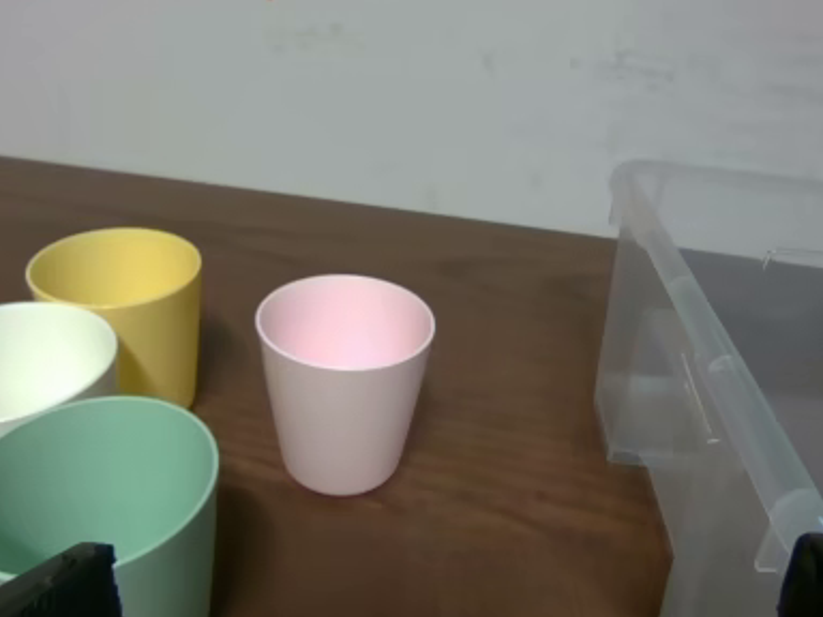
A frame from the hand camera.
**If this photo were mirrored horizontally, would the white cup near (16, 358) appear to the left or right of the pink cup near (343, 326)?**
Right

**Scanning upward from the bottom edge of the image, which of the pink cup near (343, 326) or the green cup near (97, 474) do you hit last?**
The pink cup

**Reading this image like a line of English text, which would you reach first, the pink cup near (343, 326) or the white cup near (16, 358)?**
The white cup

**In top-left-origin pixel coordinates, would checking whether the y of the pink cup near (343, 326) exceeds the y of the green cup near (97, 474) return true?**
No

